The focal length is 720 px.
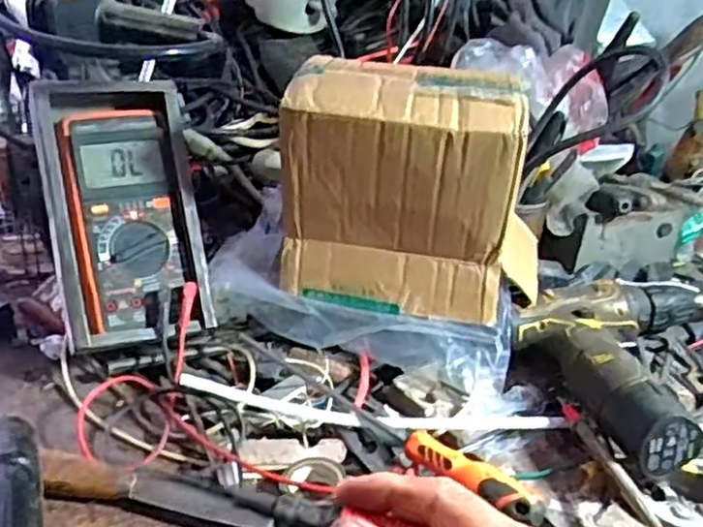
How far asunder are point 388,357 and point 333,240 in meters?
0.117

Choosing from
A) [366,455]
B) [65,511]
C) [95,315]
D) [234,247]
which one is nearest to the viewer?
[65,511]

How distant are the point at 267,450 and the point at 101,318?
163 millimetres

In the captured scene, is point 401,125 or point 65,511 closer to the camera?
point 65,511

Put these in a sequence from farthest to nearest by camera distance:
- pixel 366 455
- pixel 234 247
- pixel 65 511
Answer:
1. pixel 234 247
2. pixel 366 455
3. pixel 65 511

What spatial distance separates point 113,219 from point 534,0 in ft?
2.129

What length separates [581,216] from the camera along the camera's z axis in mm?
763

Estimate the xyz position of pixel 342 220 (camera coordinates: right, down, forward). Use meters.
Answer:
(-0.007, -0.033, 0.550)

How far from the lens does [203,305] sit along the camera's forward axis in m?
0.563

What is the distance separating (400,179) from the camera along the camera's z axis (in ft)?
1.712

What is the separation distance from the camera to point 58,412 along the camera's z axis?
1.719 feet

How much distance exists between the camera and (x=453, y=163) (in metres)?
0.506

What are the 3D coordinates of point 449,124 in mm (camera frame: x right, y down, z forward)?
(67, -95, 494)

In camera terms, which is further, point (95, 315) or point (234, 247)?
point (234, 247)

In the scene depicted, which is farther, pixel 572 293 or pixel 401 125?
pixel 572 293

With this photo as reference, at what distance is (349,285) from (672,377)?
11.98 inches

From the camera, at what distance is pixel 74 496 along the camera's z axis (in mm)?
451

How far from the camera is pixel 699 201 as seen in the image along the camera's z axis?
90.3 centimetres

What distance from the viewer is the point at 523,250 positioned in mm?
640

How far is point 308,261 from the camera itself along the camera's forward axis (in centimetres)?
57.7

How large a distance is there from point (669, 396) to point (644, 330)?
0.575 ft

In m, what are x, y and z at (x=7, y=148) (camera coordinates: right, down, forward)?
(-0.279, -0.093, 0.587)

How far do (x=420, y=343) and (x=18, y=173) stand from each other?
0.355 meters
